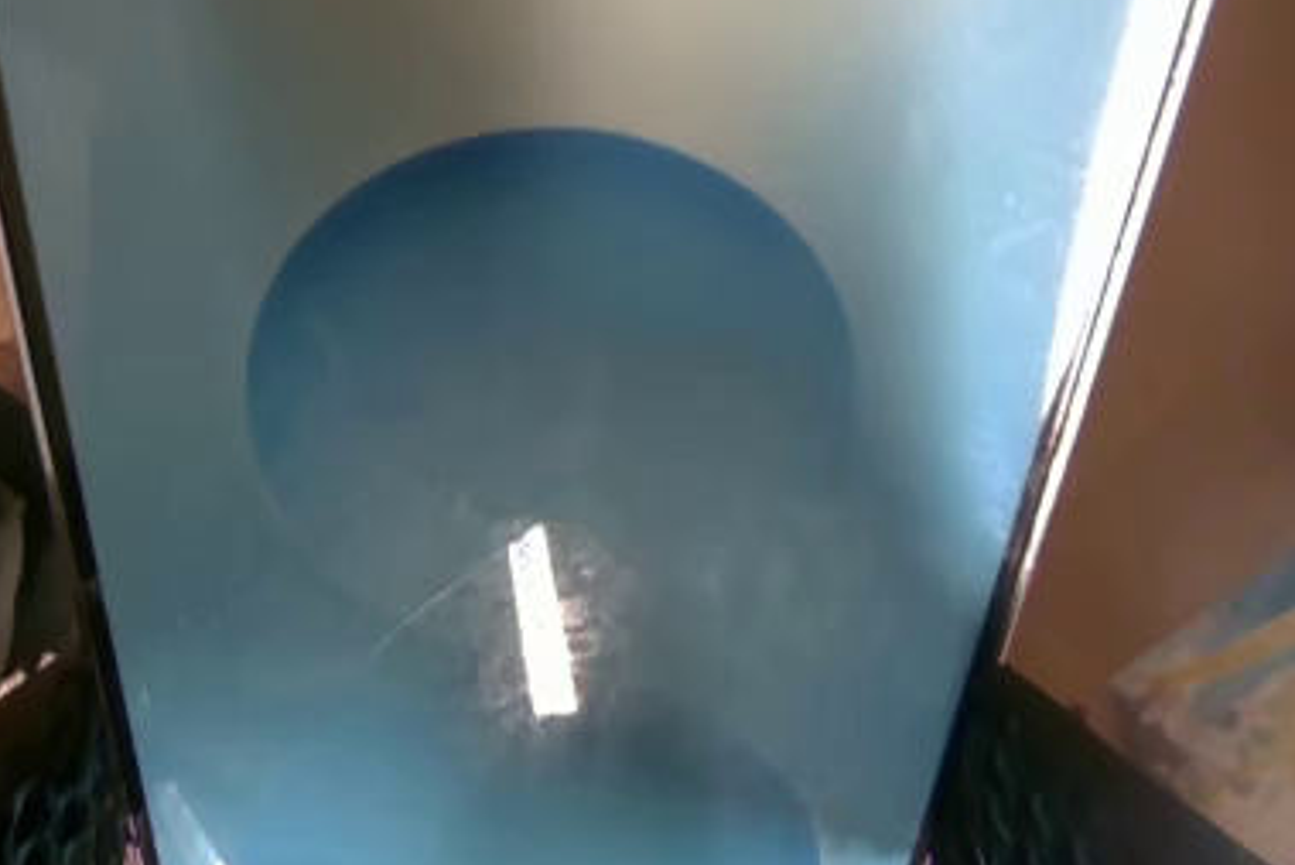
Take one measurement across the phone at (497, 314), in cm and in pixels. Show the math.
Physical size ≈ 7.1 cm
Edge pixels: (22, 314), (1105, 314)
Apparent size = 1105 - 22 = 1083 px
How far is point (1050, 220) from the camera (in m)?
0.07
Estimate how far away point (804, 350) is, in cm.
7.4
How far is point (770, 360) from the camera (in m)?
0.07
